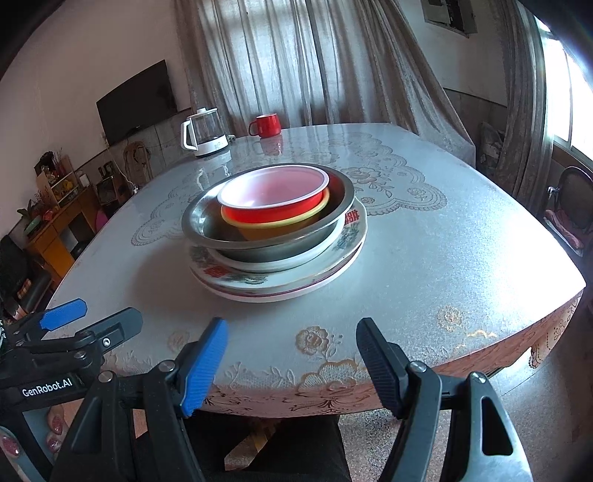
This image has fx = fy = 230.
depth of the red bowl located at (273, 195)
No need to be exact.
26 cm
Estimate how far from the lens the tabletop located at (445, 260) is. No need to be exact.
21 cm
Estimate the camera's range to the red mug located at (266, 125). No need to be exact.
75 cm
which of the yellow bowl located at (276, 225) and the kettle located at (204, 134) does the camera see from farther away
The kettle
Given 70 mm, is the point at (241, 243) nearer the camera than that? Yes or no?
No
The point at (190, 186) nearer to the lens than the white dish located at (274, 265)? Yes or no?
No
